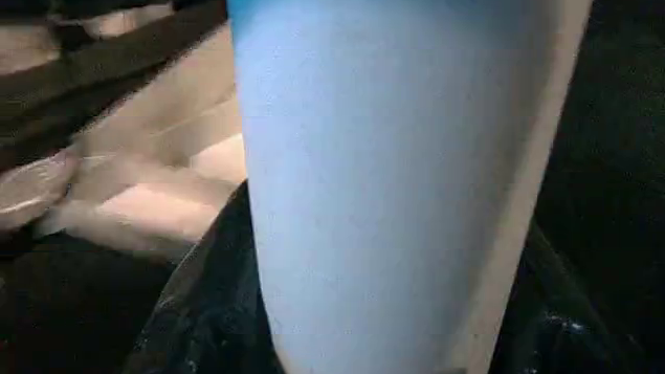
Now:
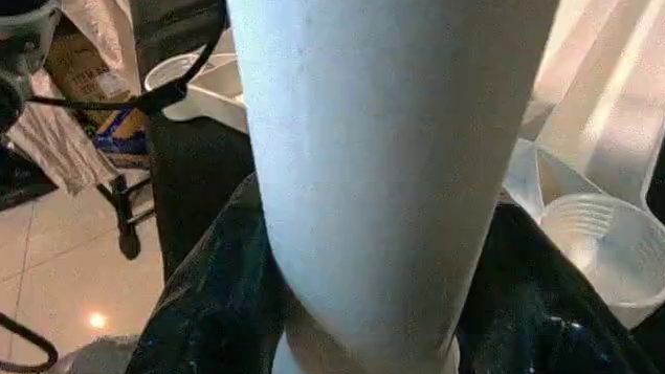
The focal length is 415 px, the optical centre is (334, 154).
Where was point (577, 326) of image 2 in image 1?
on the gripper
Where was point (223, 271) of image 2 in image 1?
on the gripper
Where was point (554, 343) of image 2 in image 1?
on the gripper
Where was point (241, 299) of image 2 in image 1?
on the gripper
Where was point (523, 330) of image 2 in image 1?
on the gripper
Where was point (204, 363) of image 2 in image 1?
on the gripper
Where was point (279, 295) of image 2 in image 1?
on the gripper
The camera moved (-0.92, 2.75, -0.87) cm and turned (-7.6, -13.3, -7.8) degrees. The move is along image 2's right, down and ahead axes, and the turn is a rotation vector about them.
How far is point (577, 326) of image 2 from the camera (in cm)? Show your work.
Match in image 1: it moves with the camera, so can't triangulate
Depth ≈ 5.6 cm
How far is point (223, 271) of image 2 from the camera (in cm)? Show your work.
Match in image 1: it moves with the camera, so can't triangulate
Depth ≈ 6.3 cm
